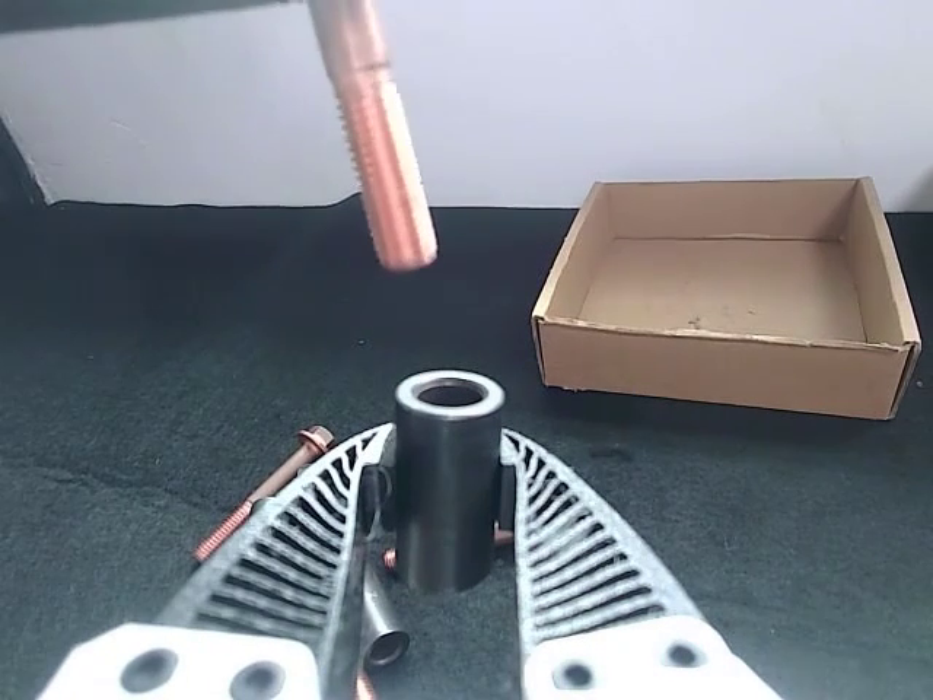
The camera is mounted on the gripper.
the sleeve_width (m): 0.020
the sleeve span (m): 0.041
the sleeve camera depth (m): 0.117
